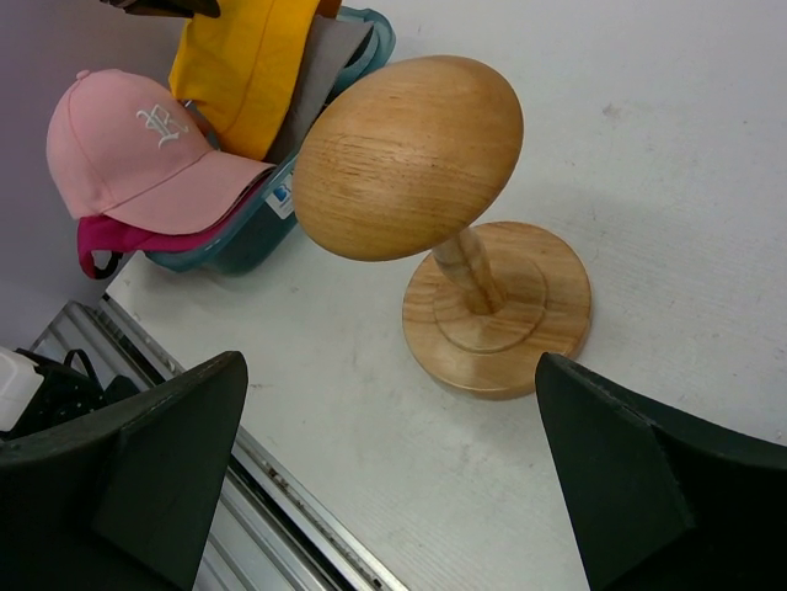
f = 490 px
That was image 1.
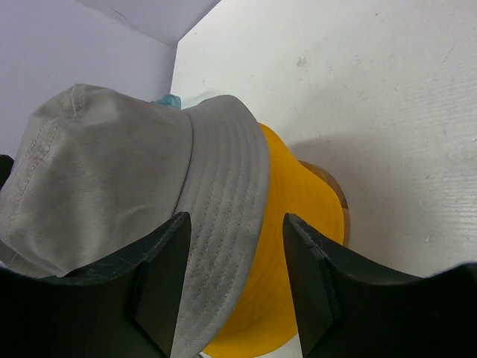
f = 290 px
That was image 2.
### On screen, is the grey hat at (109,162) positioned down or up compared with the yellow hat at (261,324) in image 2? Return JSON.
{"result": "up"}

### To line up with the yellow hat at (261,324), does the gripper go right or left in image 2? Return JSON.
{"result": "right"}

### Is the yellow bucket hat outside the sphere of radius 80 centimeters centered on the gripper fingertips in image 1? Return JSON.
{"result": false}

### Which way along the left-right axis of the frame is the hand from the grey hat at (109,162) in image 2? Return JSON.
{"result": "right"}

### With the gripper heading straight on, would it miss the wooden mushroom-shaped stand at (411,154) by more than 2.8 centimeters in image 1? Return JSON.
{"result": false}

